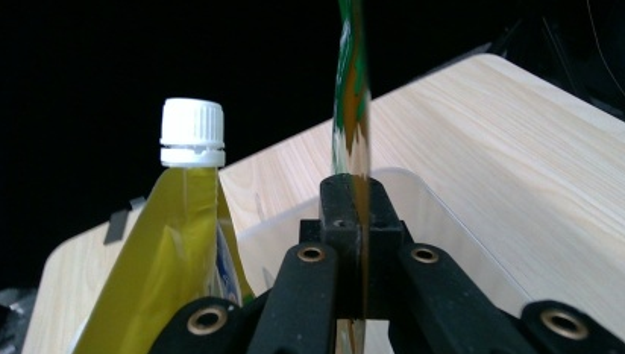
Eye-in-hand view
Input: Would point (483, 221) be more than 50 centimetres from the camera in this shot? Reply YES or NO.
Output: NO
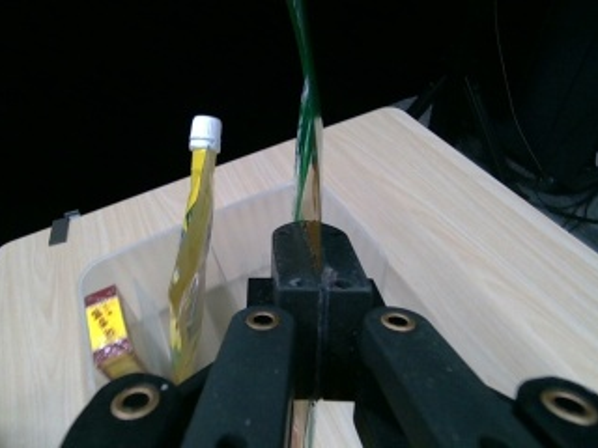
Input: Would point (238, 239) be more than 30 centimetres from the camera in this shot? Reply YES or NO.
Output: YES
